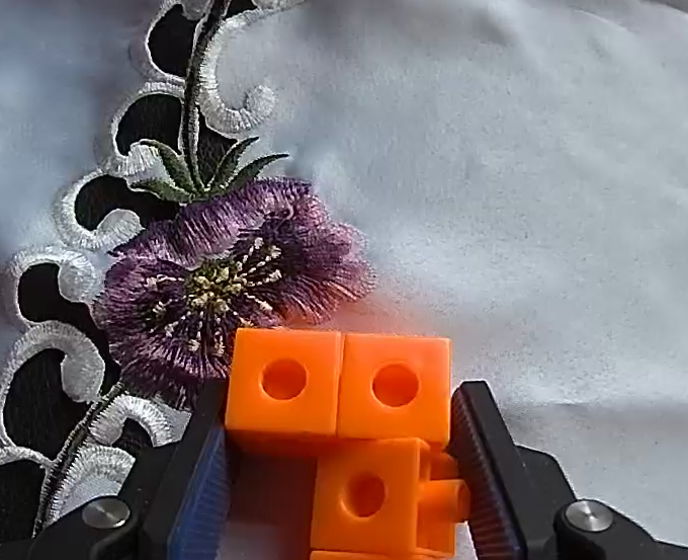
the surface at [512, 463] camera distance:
9 centimeters
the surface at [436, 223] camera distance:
15 centimeters
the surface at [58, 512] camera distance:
11 centimeters
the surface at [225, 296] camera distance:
13 centimeters
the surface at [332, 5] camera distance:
16 centimeters
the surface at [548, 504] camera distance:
8 centimeters
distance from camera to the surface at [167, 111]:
15 centimeters
